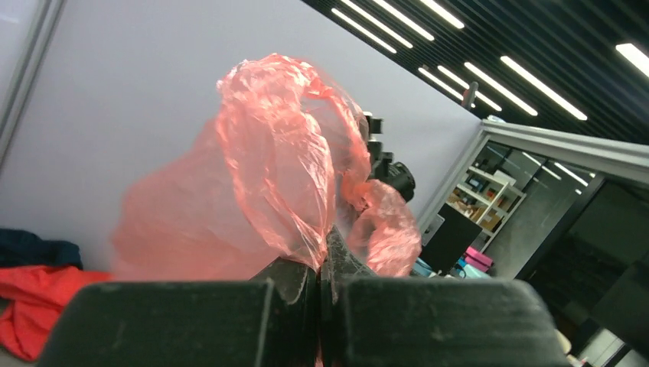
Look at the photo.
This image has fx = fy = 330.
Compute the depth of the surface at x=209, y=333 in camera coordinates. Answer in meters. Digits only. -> 0.031
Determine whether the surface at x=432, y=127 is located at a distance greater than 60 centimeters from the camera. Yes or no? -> Yes.
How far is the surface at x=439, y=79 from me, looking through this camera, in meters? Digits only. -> 4.015
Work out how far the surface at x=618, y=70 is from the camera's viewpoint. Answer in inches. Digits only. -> 91.8
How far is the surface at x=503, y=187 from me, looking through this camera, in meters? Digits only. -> 5.041
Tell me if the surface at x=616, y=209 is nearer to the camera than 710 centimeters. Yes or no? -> Yes.
